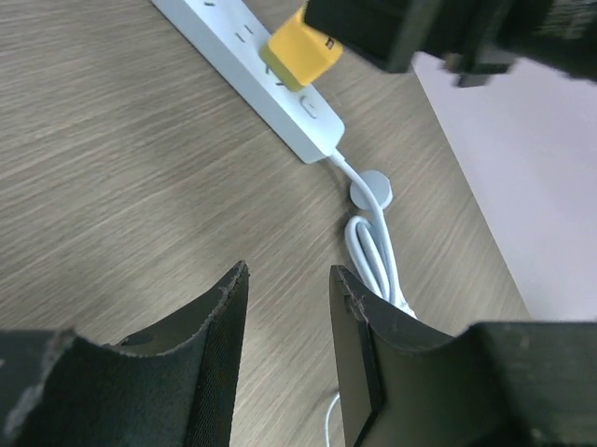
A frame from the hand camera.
How far apart are the fingertips and the strip @ (308,130)? No need to be exact. Reply in plain English. Straight-line range from the fingertips to the strip @ (308,130): 16 cm.
Give me the fingertip distance to the plug @ (300,51). No need to be exact. Reply in plain English. The separation between the fingertips and the plug @ (300,51) measures 17 cm.
